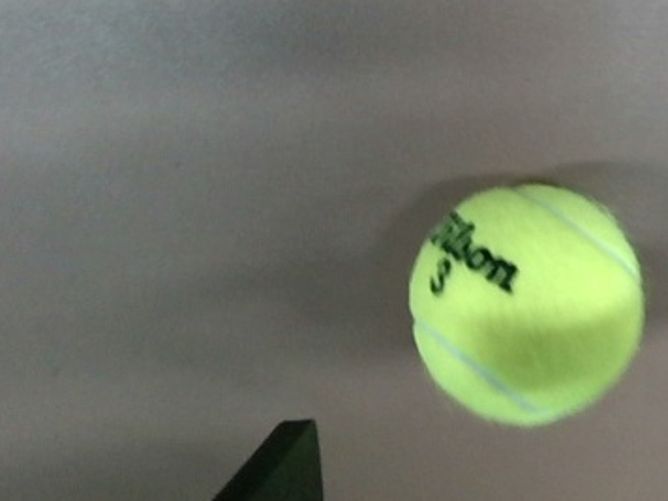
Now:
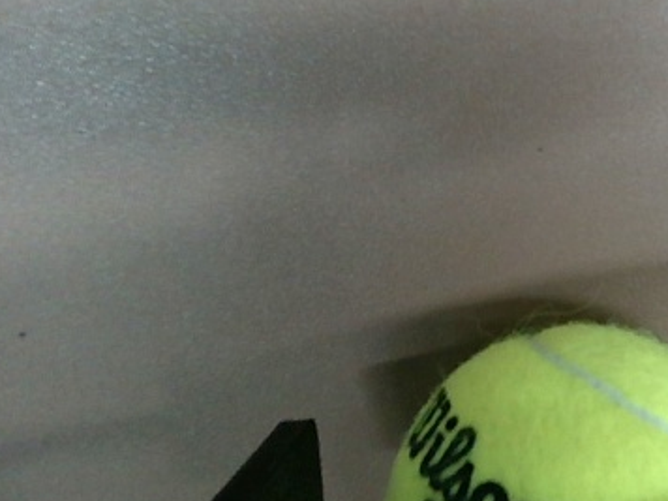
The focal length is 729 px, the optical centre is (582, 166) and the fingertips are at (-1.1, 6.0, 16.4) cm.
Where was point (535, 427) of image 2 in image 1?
[509, 224]
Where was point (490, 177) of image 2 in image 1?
[491, 97]
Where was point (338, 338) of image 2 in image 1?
[384, 191]
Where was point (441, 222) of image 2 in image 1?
[459, 122]
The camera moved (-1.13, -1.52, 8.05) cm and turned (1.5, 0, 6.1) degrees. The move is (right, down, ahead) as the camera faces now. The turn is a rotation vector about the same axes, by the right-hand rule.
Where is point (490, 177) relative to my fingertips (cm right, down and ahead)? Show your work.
In image 1: (491, 97)
Lens distortion: small
With the camera's turn undone = (491, 97) rotated by (-1.5, 0, -6.1) degrees = (485, 126)
Disparity in y = 126 - 177 = -51 px
Pixels from centre = 126 - 166 = -40 px
Depth = (focal length * move down - pixels from centre * move ahead) / disparity = (729 * (-1.52) - (-40) * 8.05) / (-51) = (-1108.08 - (-322)) / (-51) = -786.08 / (-51) = 15.4 cm
Right of the camera = (x - centre x) * depth / focal length = (490 - 582) * 15.4 / 729 = -1.9 cm
Down from the camera = (y - centre y) * depth / focal length = (177 - 166) * 15.4 / 729 = 0.2 cm
From the fingertips = (right, down, depth) - fingertips = (-1.9, 0.2, 15.4) - (-1.1, 6.0, 16.4) = (-0.8, -5.8, -1.0) cm
Between the fingers? no
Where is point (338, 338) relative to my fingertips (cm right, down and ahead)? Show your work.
In image 1: (384, 191)
Lens distortion: small
With the camera's turn undone = (384, 191) rotated by (-1.5, 0, -6.1) degrees = (388, 231)
Disparity in y = 231 - 338 = -107 px
Pixels from centre = 231 - 166 = 65 px
Depth = (focal length * move down - pixels from centre * move ahead) / disparity = (729 * (-1.52) - 65 * 8.05) / (-107) = (-1108.08 - 523.25) / (-107) = -1631.33 / (-107) = 15.2 cm
Right of the camera = (x - centre x) * depth / focal length = (338 - 582) * 15.2 / 729 = -5.1 cm
Down from the camera = (y - centre y) * depth / focal length = (338 - 166) * 15.2 / 729 = 3.6 cm
From the fingertips = (right, down, depth) - fingertips = (-5.1, 3.6, 15.2) - (-1.1, 6.0, 16.4) = (-4.0, -2.4, -1.2) cm
Between the fingers? no
